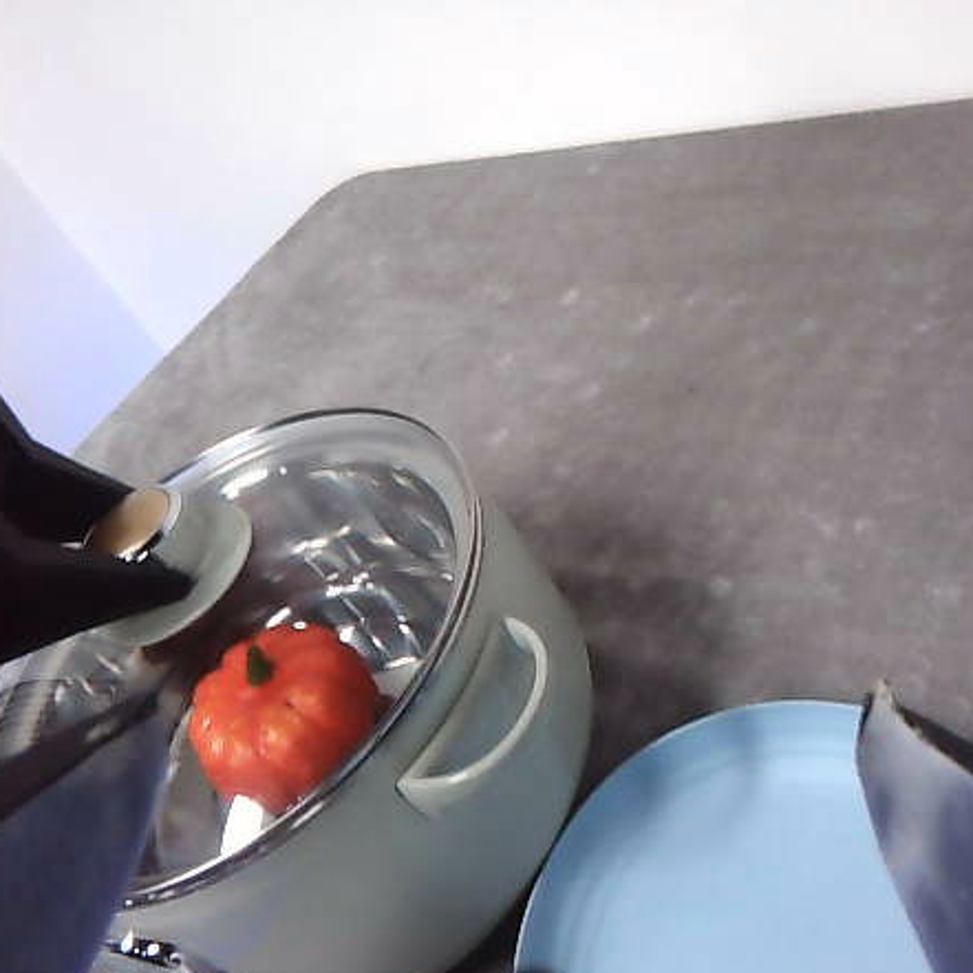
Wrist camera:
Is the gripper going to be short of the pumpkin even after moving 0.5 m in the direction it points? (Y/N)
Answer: N
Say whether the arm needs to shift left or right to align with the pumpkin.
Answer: Left, no doubt.
